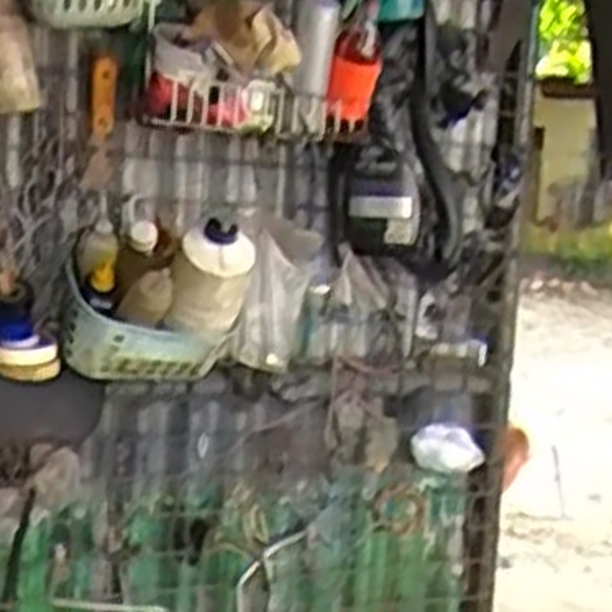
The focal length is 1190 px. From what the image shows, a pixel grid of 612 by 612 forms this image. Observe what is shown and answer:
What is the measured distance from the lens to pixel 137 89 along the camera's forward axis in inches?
56.92

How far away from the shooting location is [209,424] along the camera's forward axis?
1636 mm

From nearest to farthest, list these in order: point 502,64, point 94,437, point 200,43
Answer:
point 200,43 → point 94,437 → point 502,64

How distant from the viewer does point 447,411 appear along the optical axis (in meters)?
1.81

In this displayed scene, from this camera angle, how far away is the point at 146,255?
1.40 meters

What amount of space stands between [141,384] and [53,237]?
0.23 metres

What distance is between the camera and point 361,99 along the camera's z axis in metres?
1.51

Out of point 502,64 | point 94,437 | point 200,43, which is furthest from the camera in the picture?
point 502,64

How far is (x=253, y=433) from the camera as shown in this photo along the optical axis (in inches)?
65.66

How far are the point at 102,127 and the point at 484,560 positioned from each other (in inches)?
34.84

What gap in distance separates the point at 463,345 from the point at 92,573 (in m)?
0.65

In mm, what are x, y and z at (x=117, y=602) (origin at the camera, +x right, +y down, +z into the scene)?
(-255, 401, 1610)

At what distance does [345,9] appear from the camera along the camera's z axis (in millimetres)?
1509

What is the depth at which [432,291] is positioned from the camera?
1787 millimetres

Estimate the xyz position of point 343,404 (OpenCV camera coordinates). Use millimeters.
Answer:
(55, 143, 1733)

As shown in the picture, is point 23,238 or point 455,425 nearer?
point 23,238

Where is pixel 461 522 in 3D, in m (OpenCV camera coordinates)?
(0.239, 0.332, 1.833)

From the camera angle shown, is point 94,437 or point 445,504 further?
point 445,504

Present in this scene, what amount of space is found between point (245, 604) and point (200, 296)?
523mm

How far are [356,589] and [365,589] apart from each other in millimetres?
15

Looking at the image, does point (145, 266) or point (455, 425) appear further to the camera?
point (455, 425)

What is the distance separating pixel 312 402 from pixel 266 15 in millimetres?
555

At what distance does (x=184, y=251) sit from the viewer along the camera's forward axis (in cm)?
140.4
